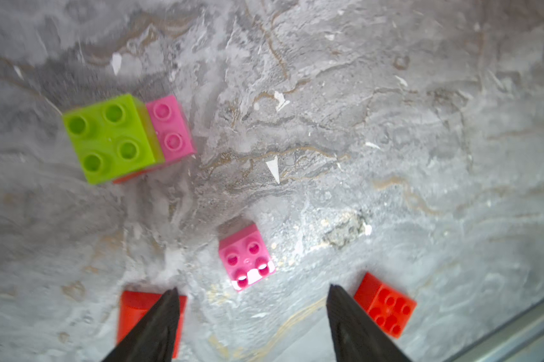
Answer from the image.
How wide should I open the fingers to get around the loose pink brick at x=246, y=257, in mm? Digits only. 31
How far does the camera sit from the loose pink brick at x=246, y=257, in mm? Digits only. 148
